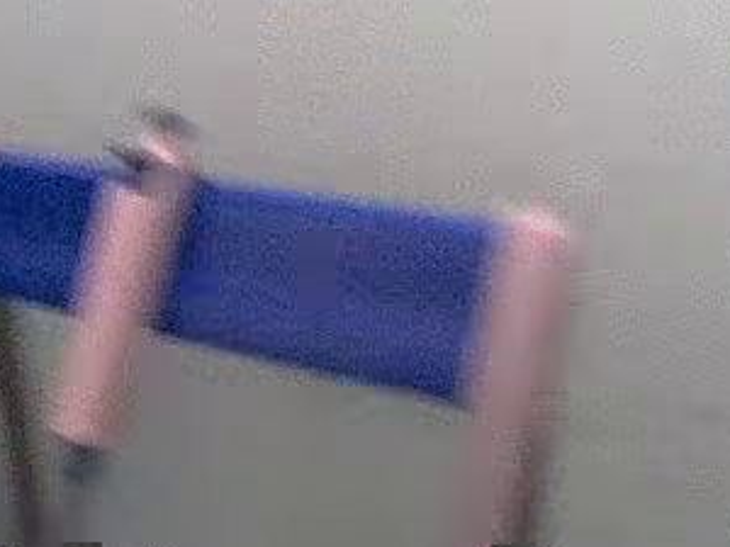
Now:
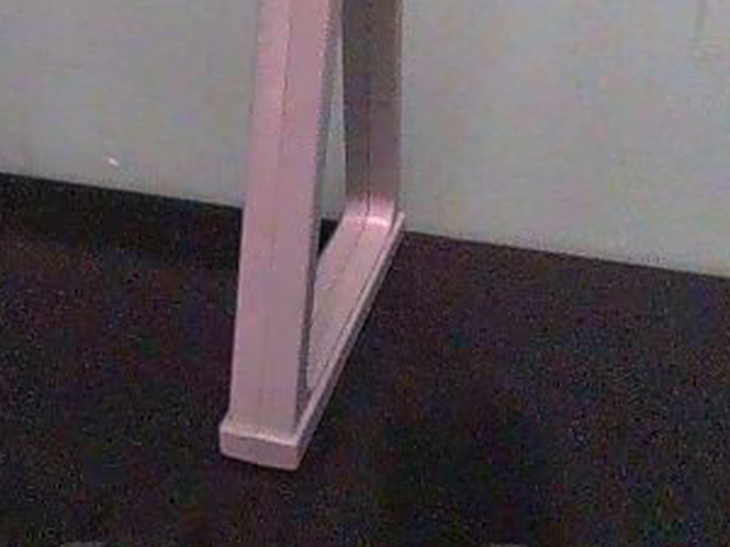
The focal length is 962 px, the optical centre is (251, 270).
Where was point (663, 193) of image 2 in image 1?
out of view
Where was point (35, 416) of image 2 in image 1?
out of view
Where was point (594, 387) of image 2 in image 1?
out of view
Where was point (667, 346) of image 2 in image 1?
out of view
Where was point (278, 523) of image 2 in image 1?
out of view
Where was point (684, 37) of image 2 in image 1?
out of view
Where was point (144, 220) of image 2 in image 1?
out of view
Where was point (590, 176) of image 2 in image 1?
out of view
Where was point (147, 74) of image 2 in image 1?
out of view
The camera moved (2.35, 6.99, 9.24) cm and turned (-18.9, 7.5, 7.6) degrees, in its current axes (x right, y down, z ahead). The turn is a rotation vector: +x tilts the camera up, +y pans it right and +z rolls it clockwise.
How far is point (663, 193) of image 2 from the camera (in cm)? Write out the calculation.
Same point in image 1: out of view, so can't triangulate
Depth ≈ 39.7 cm
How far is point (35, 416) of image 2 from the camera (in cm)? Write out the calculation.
Same point in image 1: out of view, so can't triangulate
Depth ≈ 31.9 cm
